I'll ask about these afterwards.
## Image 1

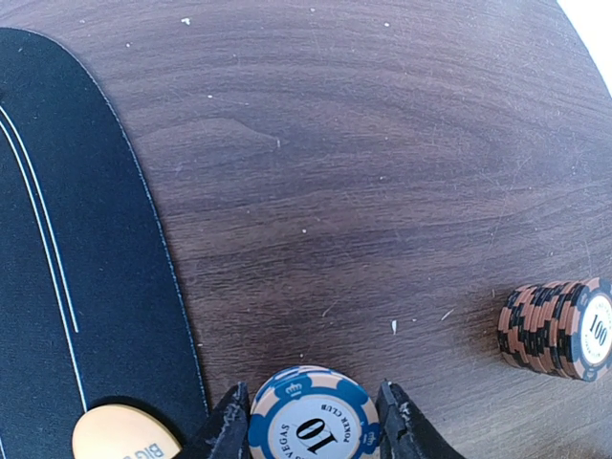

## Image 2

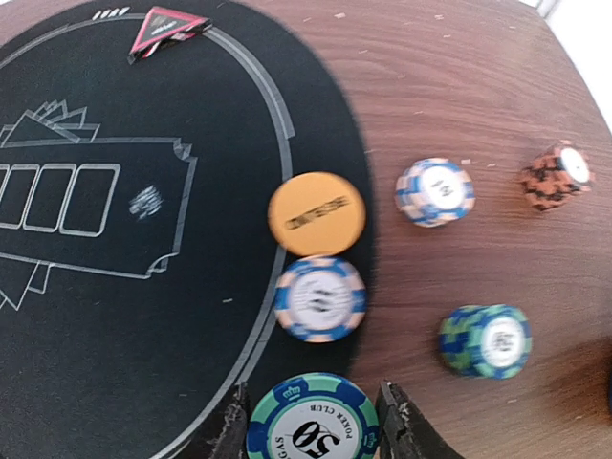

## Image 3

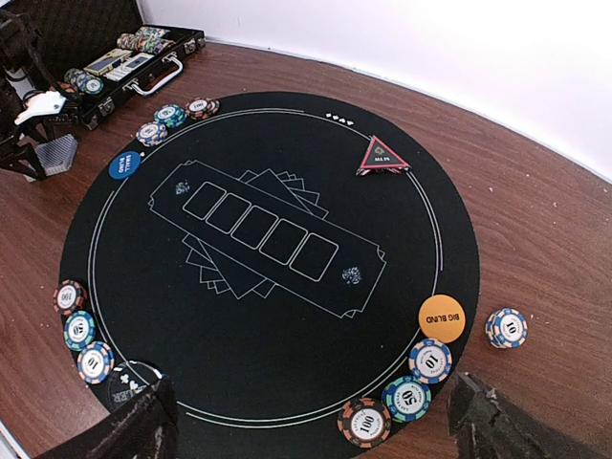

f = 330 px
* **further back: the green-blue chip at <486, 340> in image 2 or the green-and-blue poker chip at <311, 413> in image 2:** The green-blue chip.
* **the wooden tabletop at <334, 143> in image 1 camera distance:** 129 millimetres.
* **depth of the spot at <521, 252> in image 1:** 131 millimetres.
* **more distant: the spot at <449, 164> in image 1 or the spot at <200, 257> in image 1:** The spot at <449, 164> in image 1.
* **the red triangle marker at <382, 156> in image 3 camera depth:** 383 millimetres.
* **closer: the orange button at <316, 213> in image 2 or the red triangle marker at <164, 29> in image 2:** The orange button.
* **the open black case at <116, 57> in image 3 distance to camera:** 515 millimetres.
